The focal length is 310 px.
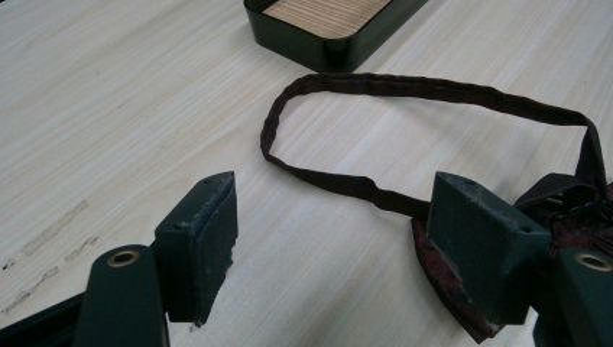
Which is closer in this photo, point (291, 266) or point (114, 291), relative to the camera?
point (114, 291)

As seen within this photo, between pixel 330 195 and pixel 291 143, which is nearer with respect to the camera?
pixel 330 195

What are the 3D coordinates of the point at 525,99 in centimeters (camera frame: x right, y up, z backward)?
(12.6, 4.2, -17.7)

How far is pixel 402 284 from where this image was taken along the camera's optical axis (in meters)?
0.14

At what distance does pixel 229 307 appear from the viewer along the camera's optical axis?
145mm

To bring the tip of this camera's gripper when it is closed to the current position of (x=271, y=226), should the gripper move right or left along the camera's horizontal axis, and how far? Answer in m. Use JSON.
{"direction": "left", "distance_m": 0.029}

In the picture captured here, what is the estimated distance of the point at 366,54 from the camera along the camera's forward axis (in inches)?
8.74

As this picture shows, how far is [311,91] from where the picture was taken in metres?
0.21

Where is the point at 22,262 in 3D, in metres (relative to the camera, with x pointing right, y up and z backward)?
(-0.152, -0.048, -0.168)

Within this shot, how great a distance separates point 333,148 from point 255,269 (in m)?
0.08

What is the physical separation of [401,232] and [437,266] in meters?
0.03

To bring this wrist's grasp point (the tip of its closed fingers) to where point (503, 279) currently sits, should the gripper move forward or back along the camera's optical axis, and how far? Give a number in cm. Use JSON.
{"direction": "back", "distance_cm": 4.4}

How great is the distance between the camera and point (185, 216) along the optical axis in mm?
73

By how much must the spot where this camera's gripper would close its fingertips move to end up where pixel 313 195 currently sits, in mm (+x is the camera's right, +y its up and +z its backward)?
(-6, -6, -60)

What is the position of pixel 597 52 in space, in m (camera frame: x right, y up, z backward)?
(0.197, 0.081, -0.210)

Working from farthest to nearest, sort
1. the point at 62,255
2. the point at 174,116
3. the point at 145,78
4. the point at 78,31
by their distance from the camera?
the point at 78,31 → the point at 145,78 → the point at 174,116 → the point at 62,255

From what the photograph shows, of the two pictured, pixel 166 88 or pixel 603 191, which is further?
pixel 166 88

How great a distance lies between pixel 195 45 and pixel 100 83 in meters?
0.08

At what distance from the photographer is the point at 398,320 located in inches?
5.35

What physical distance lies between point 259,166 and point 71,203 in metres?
0.11

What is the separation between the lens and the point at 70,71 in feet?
0.84

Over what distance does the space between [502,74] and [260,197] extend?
7.02 inches

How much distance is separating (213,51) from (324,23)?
0.09m

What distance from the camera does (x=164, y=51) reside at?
0.26 metres

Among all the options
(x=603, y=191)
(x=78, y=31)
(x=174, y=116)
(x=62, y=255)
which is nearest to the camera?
(x=603, y=191)

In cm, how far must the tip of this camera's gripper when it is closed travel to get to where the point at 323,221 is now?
5.5

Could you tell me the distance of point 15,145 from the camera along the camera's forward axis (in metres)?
0.21
